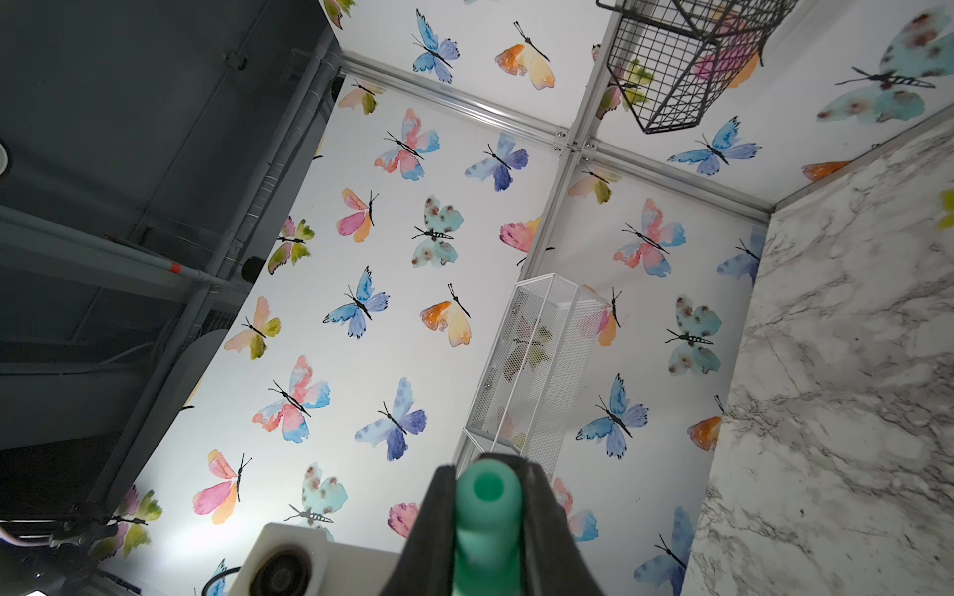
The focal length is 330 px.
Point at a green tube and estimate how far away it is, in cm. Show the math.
Pixel: (488, 499)
Edge pixels: (457, 527), (520, 528)
Size in pixels = √((520 - 457)² + (528 - 527)²) = 63 px
True size ≈ 1.5 cm
Distance from the camera = focal length × true size / size in pixels = 330 × 1.5 / 63 = 7.9 cm
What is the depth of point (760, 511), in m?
0.43
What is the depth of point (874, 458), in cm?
33.3
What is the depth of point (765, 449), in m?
0.46
